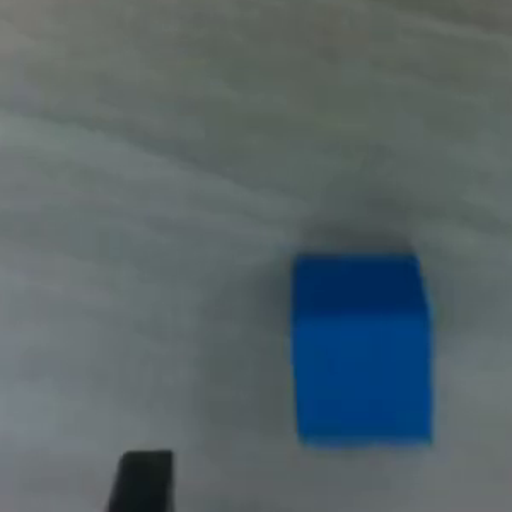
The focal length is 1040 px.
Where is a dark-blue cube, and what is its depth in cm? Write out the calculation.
Location: (364, 381)
Edges: (360, 255), (364, 443)
Span in the image = sqrt((364 - 360)**2 + (443 - 255)**2) = 188 px
Physical span ~ 3.7 cm
Distance from the camera = focal length * physical span / span in the image = 1040 * 3.7 / 188 = 20.5 cm
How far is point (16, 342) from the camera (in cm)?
22.3
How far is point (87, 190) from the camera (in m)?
0.21
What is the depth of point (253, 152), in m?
0.21
